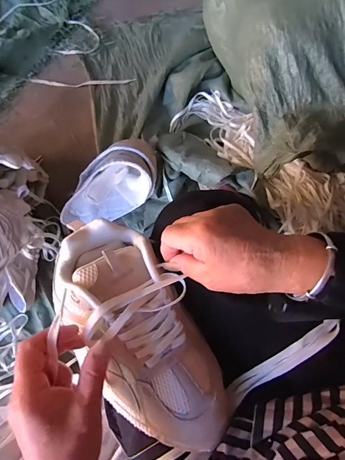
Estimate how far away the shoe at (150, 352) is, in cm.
32.2
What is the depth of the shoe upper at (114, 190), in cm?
73.6
